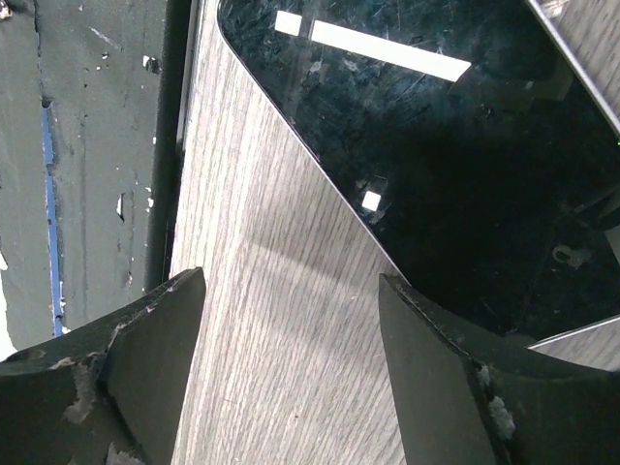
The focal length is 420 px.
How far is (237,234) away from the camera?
0.560 feet

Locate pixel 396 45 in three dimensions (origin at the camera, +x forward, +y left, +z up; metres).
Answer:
(0.116, -0.024, 0.052)

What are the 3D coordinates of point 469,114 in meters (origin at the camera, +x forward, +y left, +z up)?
(0.116, -0.044, 0.032)

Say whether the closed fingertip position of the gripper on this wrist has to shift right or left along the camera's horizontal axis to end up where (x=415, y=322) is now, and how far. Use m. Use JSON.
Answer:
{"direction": "right", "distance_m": 0.033}

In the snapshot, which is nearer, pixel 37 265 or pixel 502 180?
pixel 502 180

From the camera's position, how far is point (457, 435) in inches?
2.98

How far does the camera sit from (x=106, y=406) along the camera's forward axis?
0.243 feet

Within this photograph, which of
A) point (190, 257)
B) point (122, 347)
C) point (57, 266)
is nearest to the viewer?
point (122, 347)

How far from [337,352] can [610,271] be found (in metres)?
0.10

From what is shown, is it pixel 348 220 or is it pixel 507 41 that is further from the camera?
pixel 348 220

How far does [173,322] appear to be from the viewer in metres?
0.11

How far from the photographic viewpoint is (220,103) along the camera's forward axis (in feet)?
0.50

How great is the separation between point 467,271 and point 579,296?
3.2 cm

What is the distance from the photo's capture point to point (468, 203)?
0.412 feet

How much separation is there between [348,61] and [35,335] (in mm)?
257

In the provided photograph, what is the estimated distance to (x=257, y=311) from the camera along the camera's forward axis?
182 mm

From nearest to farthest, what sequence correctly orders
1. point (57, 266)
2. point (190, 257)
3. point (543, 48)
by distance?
point (543, 48) → point (190, 257) → point (57, 266)

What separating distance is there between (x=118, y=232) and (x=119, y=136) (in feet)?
0.16

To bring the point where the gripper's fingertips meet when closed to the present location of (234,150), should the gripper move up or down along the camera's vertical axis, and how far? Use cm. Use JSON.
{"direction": "up", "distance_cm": 4.8}

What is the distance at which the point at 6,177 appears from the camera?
0.686ft

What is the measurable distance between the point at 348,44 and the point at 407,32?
17 millimetres

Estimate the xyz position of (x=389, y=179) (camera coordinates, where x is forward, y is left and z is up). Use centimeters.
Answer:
(13.2, -2.5, 1.7)

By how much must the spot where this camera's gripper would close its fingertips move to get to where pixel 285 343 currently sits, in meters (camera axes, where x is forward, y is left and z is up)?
(0.033, 0.003, -0.031)

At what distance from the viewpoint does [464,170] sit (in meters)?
0.12

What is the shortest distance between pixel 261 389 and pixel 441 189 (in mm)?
131

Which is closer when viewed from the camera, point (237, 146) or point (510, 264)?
point (510, 264)

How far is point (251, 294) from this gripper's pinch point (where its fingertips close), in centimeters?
3.7
